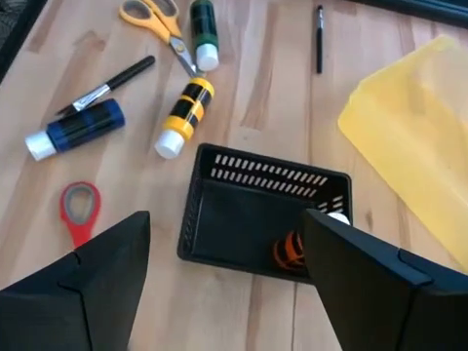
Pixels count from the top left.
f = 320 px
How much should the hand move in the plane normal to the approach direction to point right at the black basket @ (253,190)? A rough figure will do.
2 in to the right / 3 in down

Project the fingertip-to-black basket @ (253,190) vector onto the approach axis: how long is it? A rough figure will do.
9 in

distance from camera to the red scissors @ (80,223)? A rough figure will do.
12 in

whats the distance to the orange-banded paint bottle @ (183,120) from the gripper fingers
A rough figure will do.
10 in

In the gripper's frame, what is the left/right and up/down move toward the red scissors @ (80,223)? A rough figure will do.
5 in to the left / 4 in down

